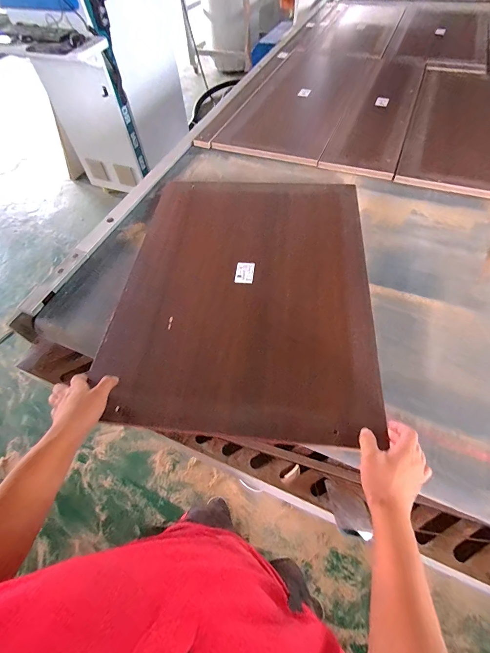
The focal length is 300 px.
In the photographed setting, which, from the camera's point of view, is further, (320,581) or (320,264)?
(320,581)

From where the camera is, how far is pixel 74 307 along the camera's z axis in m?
0.712

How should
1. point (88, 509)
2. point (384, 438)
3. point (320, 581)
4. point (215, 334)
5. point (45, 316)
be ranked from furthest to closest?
1. point (88, 509)
2. point (320, 581)
3. point (45, 316)
4. point (215, 334)
5. point (384, 438)

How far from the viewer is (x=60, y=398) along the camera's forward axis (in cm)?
51.5

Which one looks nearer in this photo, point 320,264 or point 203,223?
point 320,264

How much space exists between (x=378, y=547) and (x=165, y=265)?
26.21 inches

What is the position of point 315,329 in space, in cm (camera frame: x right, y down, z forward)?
(14.5, 0.6, 62.5)

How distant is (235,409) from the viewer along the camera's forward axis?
1.794 feet

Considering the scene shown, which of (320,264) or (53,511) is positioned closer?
(320,264)

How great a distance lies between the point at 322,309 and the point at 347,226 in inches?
10.29

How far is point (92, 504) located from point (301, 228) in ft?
4.626

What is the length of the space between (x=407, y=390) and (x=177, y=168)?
36.51 inches

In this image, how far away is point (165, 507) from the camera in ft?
4.268

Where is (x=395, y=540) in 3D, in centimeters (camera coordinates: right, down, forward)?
(17.7, 25.3, 35.8)

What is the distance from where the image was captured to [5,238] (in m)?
2.230

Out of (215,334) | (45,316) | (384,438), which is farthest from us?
(45,316)

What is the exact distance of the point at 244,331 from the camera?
2.087ft

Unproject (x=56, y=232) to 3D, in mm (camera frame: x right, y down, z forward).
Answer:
(-1409, -703, 2274)

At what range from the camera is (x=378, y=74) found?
1273mm

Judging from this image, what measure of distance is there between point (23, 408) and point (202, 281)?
4.608 feet

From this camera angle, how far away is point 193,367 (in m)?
0.595

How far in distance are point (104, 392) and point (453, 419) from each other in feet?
1.941

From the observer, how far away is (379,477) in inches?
15.51
